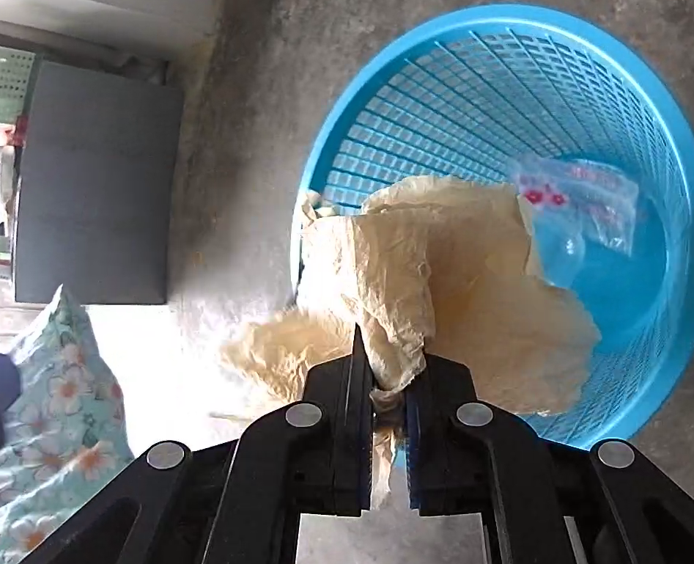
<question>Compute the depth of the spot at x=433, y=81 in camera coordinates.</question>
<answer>261 millimeters.</answer>
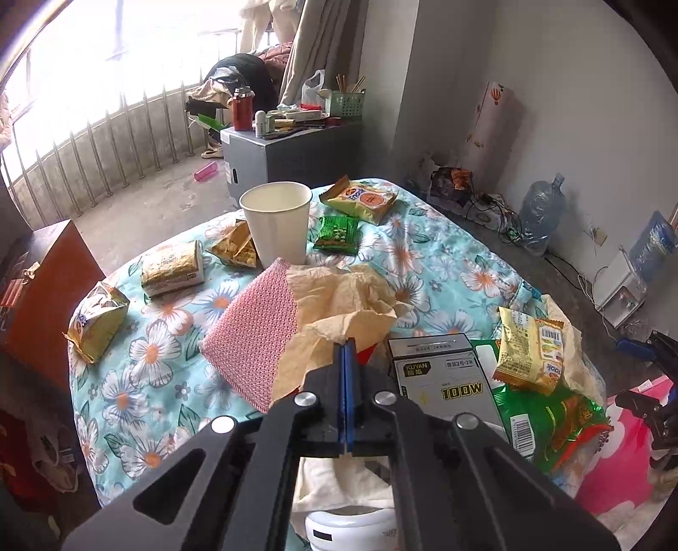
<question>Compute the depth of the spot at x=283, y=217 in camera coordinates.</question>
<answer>226 millimeters.</answer>
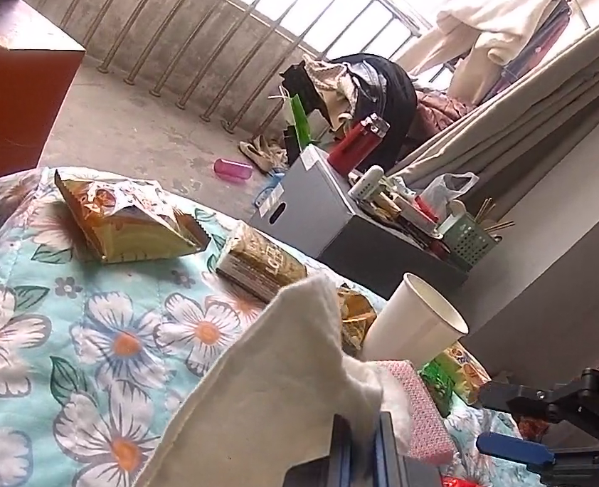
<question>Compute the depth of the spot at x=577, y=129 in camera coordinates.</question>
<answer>1312 millimeters.</answer>
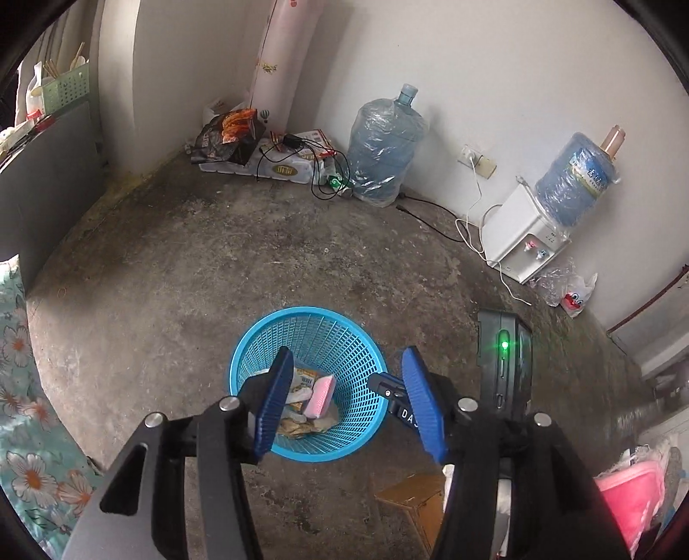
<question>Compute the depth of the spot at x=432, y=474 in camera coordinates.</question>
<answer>532 millimeters.</answer>
